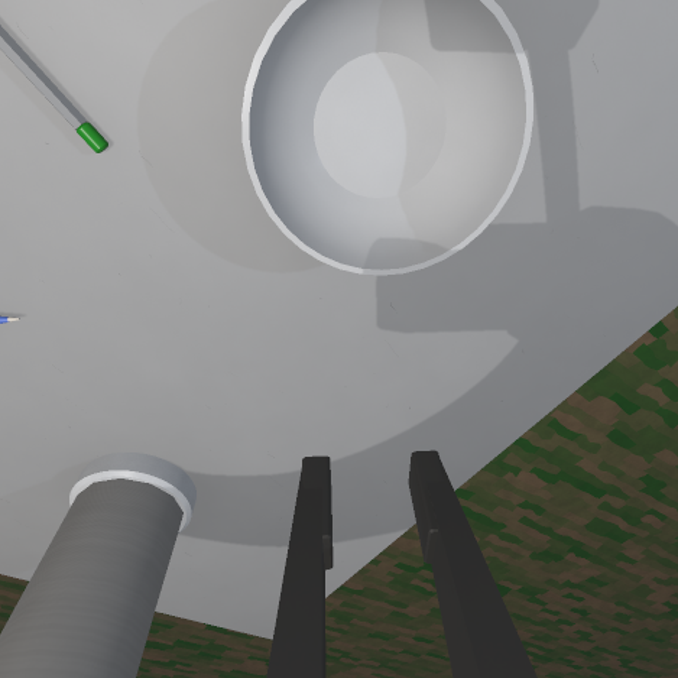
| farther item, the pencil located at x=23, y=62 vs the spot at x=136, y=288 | The spot at x=136, y=288 |
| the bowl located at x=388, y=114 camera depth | 20.9cm |
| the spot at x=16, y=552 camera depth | 40.5cm |
